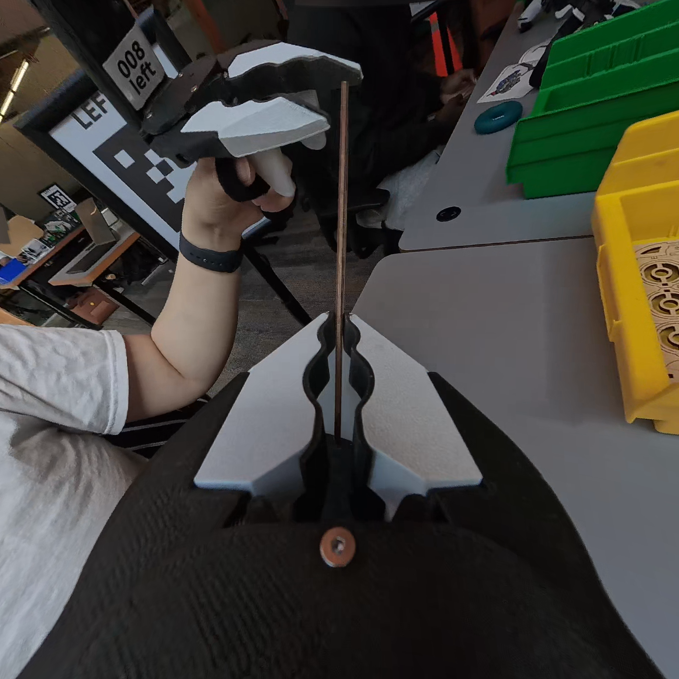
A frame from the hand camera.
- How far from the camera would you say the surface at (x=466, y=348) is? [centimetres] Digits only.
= 28.8
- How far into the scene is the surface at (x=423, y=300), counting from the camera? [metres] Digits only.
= 0.349
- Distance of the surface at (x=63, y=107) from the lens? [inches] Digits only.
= 16.1
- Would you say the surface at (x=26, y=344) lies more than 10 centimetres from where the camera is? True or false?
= true
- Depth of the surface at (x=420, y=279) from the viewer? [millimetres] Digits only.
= 373
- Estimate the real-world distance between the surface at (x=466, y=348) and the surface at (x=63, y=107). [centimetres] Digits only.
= 60.4
